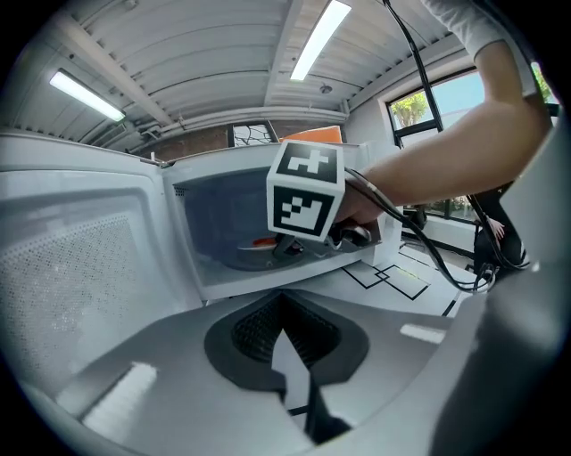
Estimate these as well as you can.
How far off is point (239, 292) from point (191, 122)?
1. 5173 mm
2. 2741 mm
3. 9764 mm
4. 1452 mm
2
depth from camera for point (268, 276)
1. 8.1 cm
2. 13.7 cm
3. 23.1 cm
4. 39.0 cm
3
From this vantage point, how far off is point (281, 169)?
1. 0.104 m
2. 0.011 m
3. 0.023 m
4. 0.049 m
1
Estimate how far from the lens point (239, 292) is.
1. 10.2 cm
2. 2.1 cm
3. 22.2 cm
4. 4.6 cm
3
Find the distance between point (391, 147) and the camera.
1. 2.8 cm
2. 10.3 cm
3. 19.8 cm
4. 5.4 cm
3
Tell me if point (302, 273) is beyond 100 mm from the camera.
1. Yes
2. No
1
